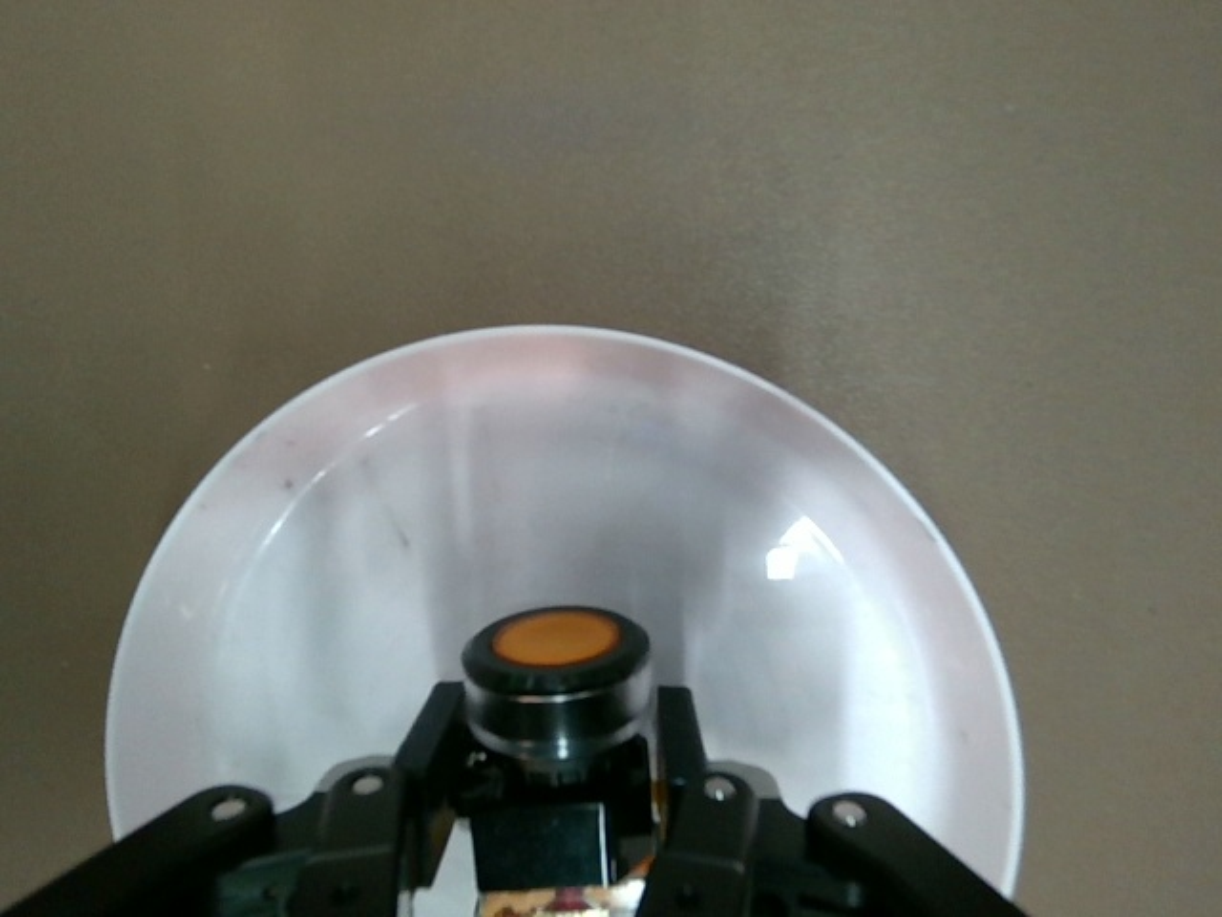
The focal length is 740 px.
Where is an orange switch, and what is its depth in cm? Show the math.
Position in the image: (560, 660)
Edge pixels: (489, 644), (620, 633)
Size in pixels = √((620 - 489)² + (644 - 633)²) = 131 px
True size ≈ 2.4 cm
Depth = focal length · true size / size in pixels = 740 · 2.4 / 131 = 13.6 cm
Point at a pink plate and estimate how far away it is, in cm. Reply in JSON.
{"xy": [575, 459], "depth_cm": 15.2}
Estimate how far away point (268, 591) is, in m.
0.159
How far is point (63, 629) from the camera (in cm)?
17.0
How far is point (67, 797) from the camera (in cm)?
17.3
